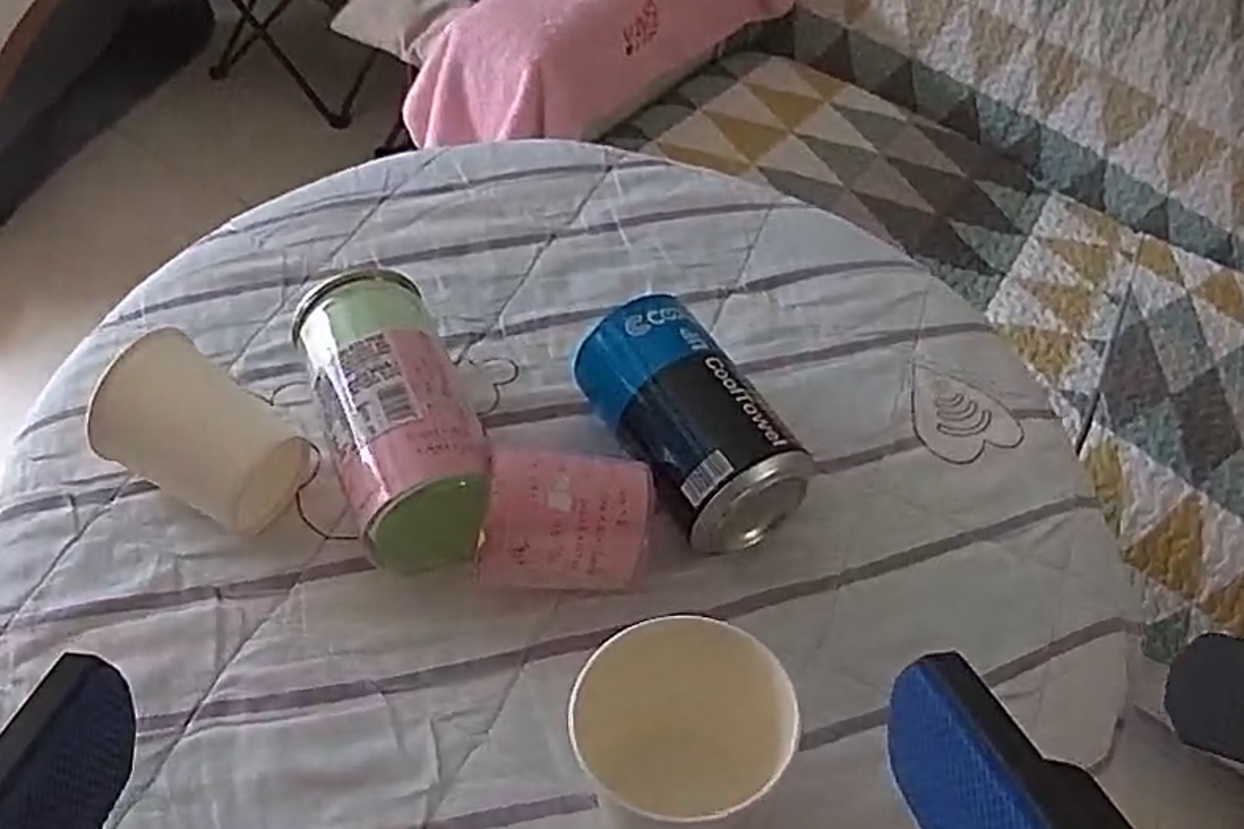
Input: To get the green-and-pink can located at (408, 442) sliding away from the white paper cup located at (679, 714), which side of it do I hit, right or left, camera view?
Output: Right
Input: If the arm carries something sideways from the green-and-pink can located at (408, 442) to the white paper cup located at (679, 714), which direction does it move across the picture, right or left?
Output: Right
